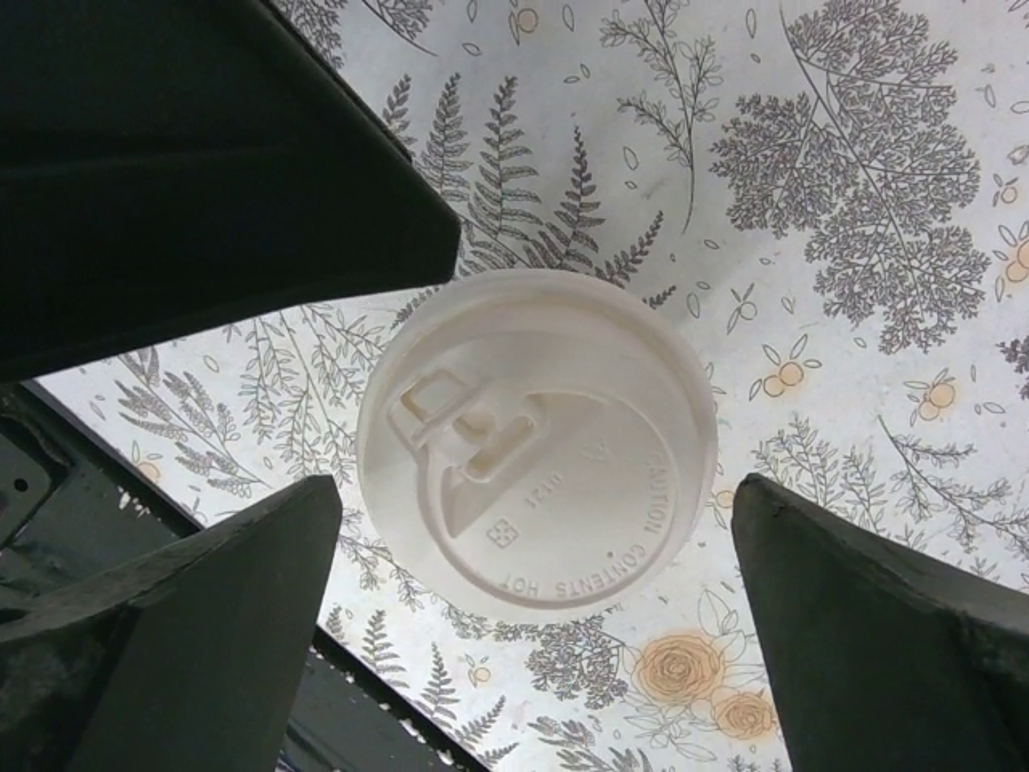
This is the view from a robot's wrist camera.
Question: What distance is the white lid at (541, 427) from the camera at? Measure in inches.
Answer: Roughly 6.3 in.

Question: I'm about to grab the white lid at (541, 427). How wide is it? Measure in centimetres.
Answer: My estimate is 8.3 cm.

